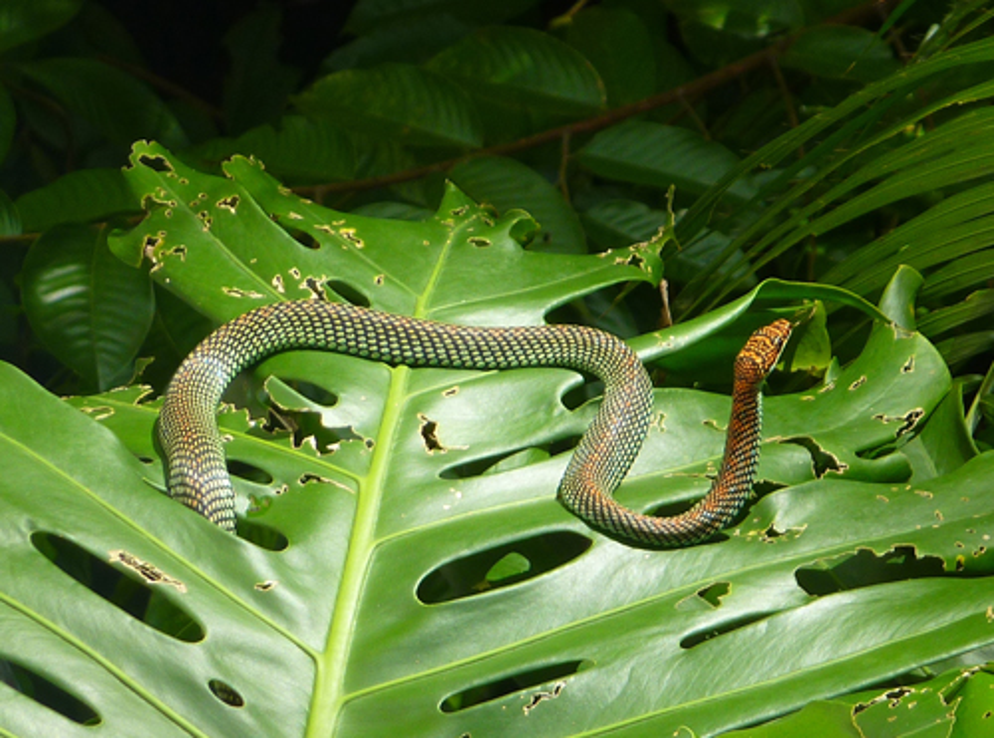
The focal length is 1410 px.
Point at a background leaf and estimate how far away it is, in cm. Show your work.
Pixel: (86, 303)
Edge pixels: (52, 231), (124, 380)
Size in pixels = sqrt((124 - 52)^2 + (380 - 231)^2) = 165 px
Physical size: about 8.2 cm
Distance from the camera = focal length * physical size / size in pixels = 1410 * 8.2 / 165 = 70.1 cm
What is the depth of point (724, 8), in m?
0.759
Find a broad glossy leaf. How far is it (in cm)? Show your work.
Pixel: (396, 106)
Edge pixels: (297, 96), (478, 120)
Size in pixels = sqrt((478 - 297)^2 + (120 - 96)^2) = 183 px
Physical size: about 9.8 cm
Distance from the camera = focal length * physical size / size in pixels = 1410 * 9.8 / 183 = 75.5 cm
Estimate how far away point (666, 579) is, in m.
0.507
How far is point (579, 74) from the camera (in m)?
0.767
